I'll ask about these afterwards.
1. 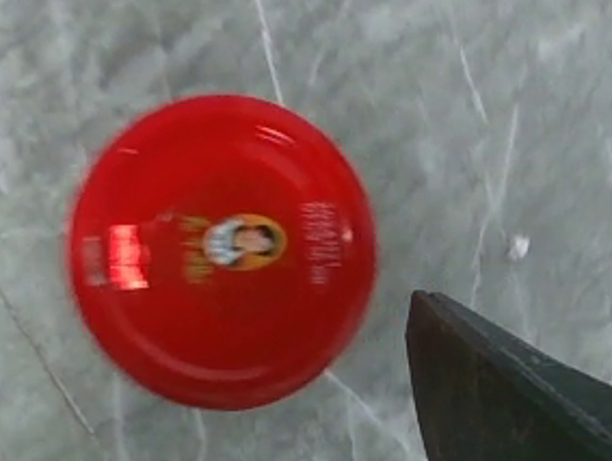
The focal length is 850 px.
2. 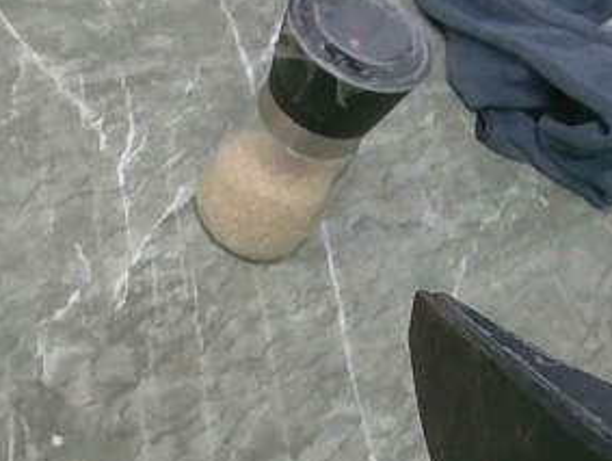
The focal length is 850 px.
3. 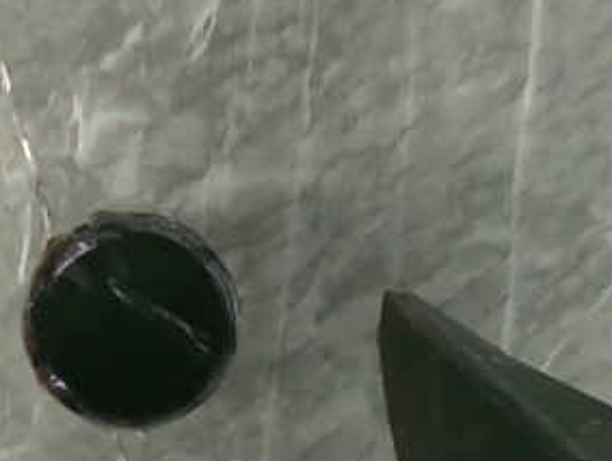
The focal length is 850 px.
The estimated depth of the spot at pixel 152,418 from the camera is 6.1 inches.
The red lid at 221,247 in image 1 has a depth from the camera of 6.8 inches.
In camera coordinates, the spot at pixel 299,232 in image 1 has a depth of 6.9 inches.
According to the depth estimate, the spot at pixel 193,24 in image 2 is 19.5 inches from the camera.
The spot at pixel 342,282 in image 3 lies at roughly 10.8 inches from the camera.
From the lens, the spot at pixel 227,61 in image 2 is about 19.3 inches away.
